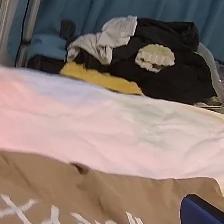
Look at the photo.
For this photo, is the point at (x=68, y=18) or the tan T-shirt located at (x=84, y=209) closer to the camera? The tan T-shirt located at (x=84, y=209).
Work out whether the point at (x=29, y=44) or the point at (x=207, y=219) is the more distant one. The point at (x=29, y=44).
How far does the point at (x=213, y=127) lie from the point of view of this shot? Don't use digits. Two feet.
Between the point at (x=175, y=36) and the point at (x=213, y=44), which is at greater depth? The point at (x=213, y=44).
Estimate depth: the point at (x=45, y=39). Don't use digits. Five feet.
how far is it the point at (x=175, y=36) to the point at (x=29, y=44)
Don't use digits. Two feet.
